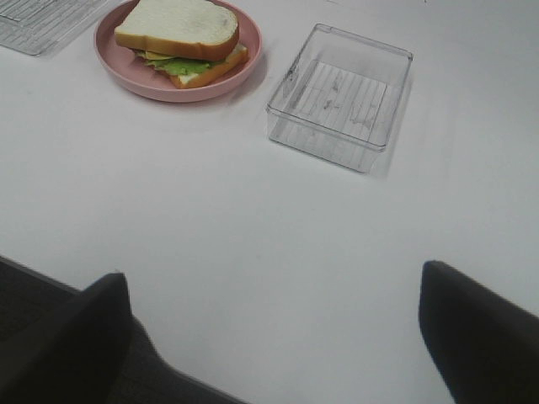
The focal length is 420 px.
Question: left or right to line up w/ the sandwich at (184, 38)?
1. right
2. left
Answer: 2.

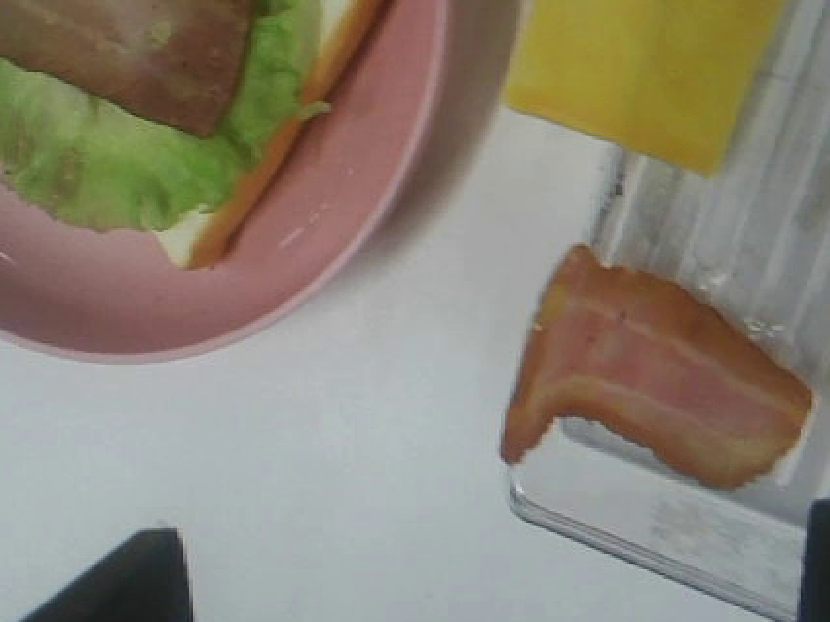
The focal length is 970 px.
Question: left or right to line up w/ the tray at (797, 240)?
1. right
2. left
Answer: 1.

